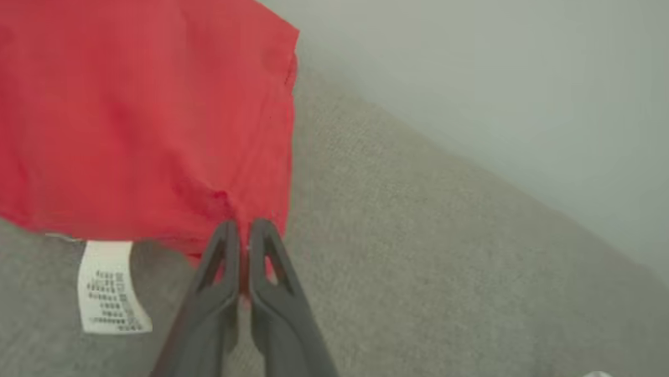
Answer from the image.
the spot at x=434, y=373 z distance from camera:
195 millimetres
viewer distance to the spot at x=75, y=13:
172 millimetres
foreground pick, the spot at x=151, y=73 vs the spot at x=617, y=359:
the spot at x=151, y=73
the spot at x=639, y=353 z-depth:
284 millimetres
